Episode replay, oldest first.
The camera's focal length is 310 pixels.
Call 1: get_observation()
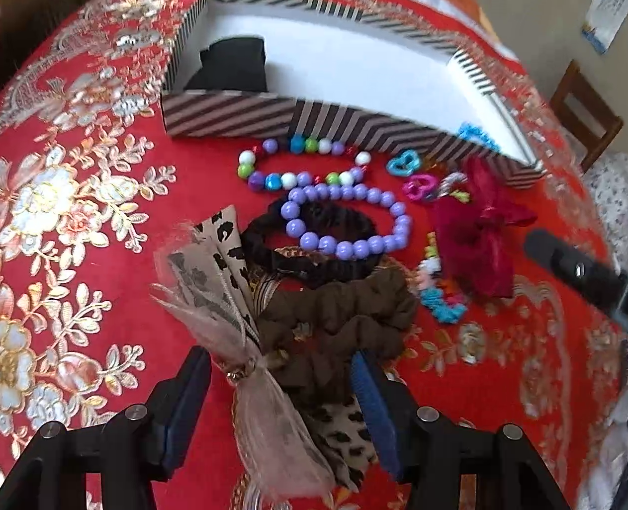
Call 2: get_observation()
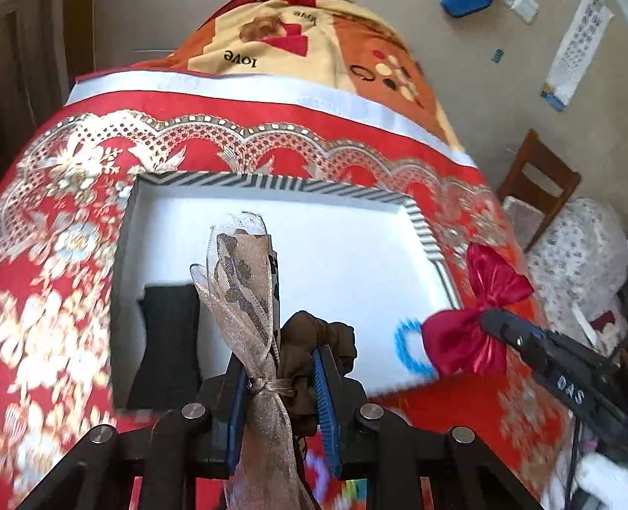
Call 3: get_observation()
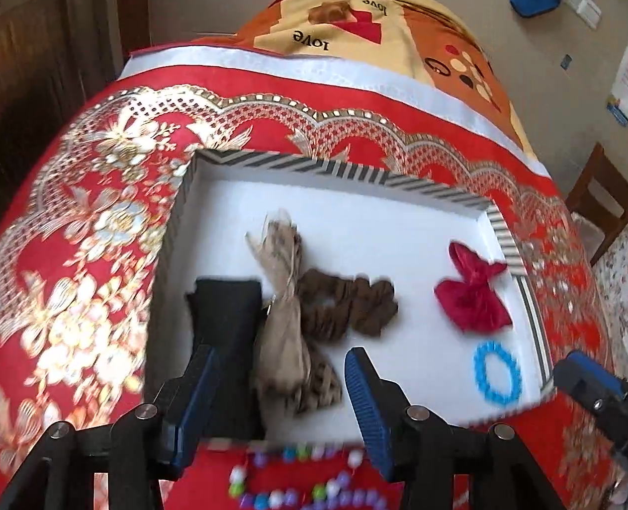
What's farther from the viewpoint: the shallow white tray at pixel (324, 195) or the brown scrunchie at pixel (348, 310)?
The shallow white tray sits farther back.

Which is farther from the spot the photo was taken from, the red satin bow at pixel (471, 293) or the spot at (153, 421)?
Probably the red satin bow at pixel (471, 293).

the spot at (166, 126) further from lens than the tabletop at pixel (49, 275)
Yes.

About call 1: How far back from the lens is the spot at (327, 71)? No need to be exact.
0.24m, roughly.

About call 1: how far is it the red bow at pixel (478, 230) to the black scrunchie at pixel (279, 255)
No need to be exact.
Roughly 0.13m in a straight line.

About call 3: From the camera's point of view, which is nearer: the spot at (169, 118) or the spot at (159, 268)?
I'd say the spot at (159, 268).

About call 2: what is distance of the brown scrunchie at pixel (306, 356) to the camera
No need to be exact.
It's 0.13m away.

